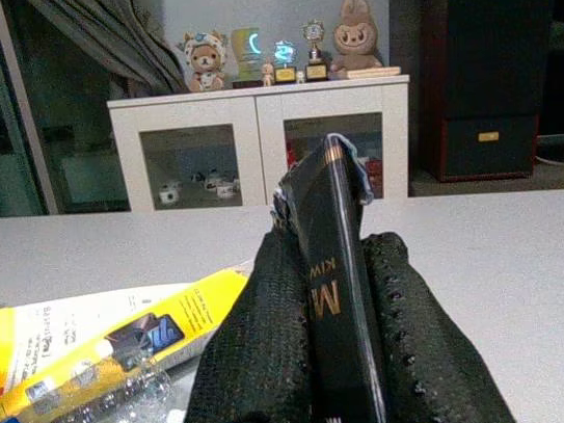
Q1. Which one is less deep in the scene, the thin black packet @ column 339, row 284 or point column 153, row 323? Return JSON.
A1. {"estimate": "thin black packet @ column 339, row 284"}

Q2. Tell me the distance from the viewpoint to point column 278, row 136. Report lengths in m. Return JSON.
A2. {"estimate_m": 1.049}

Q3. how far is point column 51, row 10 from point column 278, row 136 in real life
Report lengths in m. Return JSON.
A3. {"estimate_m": 0.846}

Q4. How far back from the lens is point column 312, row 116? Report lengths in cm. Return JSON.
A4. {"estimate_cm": 102.6}

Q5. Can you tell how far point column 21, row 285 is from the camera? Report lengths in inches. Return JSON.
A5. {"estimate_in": 18.3}

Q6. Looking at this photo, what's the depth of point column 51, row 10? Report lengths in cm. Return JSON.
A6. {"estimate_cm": 130.2}

